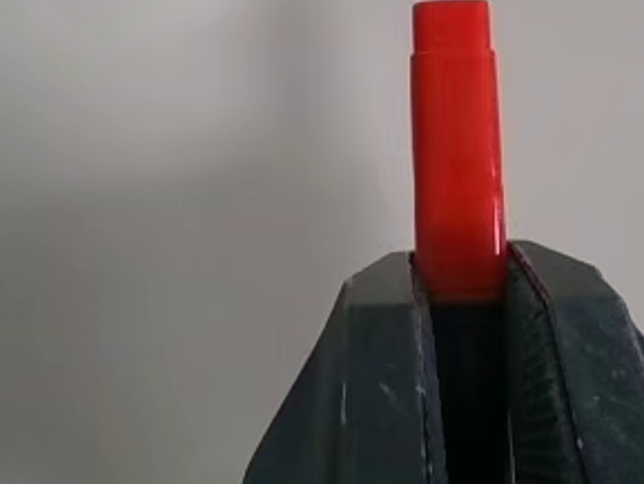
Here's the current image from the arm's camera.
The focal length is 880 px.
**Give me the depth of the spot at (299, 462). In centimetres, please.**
Roughly 7 centimetres.

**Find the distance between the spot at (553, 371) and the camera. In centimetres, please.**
Its depth is about 7 centimetres.

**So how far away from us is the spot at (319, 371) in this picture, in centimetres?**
I'd estimate 8 centimetres.

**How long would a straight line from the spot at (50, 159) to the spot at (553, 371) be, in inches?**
Around 3 inches, point to point.

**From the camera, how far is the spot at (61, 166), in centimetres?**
Approximately 13 centimetres.

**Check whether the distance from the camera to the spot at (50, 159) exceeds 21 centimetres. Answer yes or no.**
No

